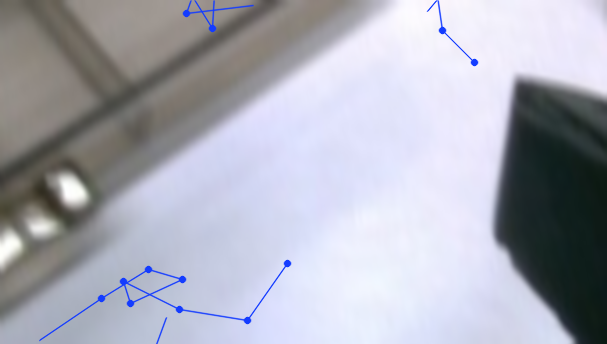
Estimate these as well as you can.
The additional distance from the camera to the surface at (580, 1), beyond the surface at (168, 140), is 2 inches.
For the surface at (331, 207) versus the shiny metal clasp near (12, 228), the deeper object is the surface at (331, 207).
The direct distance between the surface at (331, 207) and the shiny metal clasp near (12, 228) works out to 3 inches.
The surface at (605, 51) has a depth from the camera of 8 inches.
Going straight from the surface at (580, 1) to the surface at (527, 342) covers 4 inches.
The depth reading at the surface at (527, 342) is 7 inches.
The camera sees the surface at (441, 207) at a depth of 7 inches.
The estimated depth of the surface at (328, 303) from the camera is 7 inches.
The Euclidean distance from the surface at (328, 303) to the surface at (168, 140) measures 2 inches.
